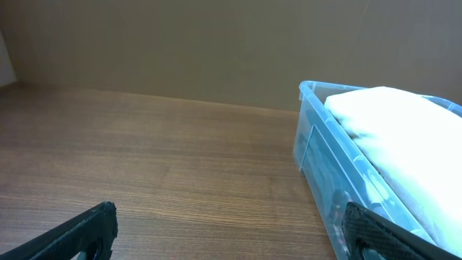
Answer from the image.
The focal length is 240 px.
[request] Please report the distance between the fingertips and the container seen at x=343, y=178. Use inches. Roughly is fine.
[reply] Approx. 8 in
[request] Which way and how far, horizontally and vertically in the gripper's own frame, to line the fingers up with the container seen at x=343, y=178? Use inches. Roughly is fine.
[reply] 5 in to the right / 3 in down
